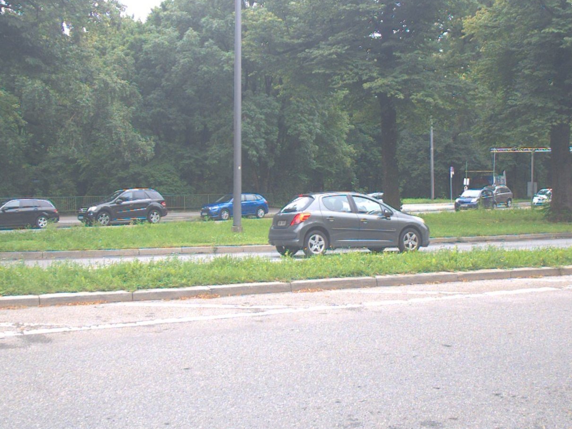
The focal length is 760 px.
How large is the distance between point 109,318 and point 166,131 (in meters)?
48.9

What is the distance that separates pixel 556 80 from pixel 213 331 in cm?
2406

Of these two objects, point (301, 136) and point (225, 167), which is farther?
point (225, 167)

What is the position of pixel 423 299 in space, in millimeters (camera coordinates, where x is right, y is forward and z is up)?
(1837, 10244, -1079)

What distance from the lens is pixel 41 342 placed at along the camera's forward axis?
7.49 m

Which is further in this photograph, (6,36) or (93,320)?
(6,36)

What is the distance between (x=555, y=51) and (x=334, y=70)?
7.75 meters

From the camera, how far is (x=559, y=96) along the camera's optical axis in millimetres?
27134

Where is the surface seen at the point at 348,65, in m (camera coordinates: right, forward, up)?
(2.22, 26.83, 5.01)

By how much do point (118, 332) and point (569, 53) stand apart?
2418 centimetres

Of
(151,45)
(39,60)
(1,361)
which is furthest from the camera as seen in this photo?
(151,45)

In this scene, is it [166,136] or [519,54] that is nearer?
[519,54]

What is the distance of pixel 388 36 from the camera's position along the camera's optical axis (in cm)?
2878

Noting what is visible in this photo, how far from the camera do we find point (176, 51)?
171 ft

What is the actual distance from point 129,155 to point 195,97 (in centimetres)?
914

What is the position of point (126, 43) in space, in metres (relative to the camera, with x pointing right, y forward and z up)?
(-11.69, 55.74, 11.93)

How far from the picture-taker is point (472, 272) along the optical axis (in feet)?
40.2

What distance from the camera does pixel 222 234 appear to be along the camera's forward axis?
21909mm

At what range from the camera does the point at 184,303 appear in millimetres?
9798

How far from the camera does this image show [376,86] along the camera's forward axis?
26008mm

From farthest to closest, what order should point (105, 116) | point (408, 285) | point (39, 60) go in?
1. point (105, 116)
2. point (39, 60)
3. point (408, 285)

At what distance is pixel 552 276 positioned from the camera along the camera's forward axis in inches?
500

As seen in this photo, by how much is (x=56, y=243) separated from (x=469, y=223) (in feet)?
50.4
